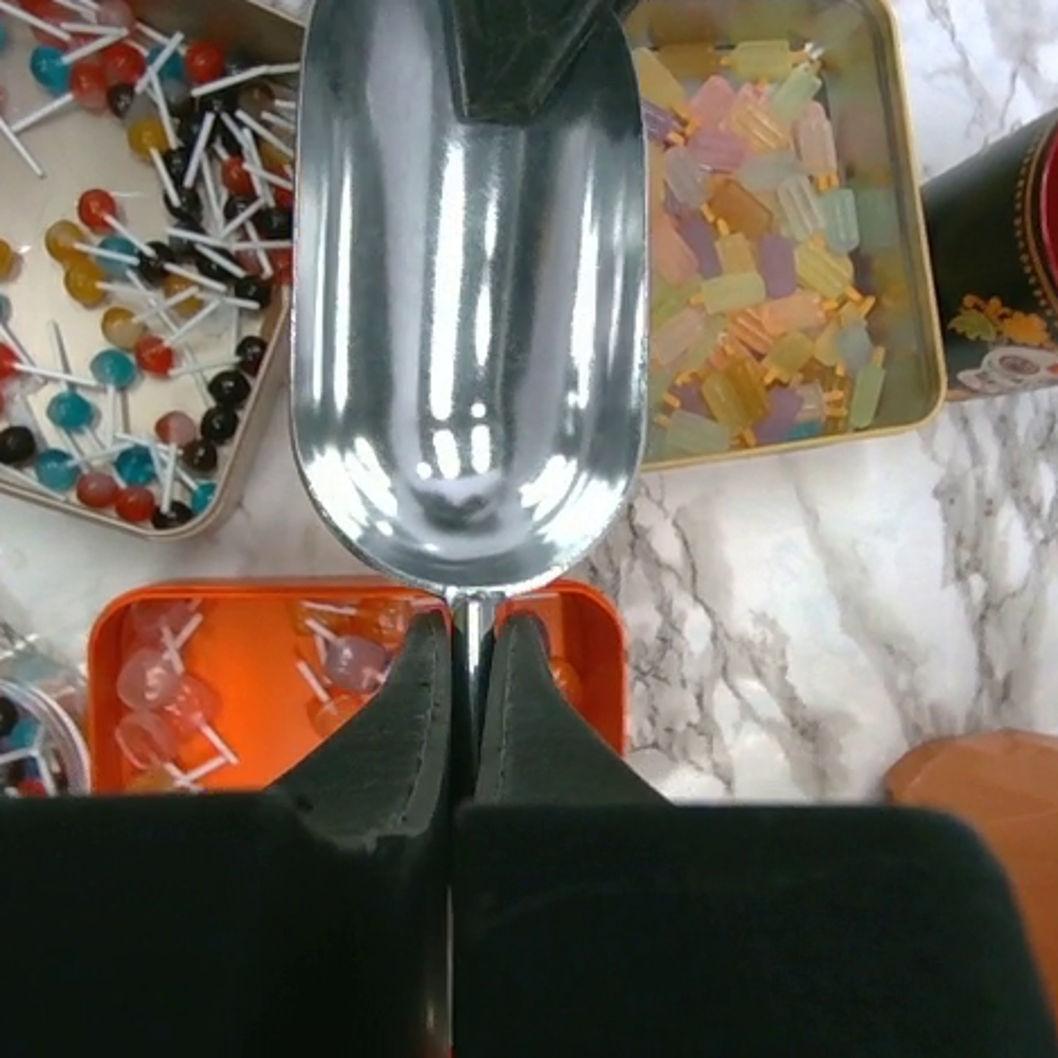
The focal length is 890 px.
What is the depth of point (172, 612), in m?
0.33
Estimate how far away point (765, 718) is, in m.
0.40
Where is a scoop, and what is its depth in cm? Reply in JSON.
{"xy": [472, 251], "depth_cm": 13.9}
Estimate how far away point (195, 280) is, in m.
0.34
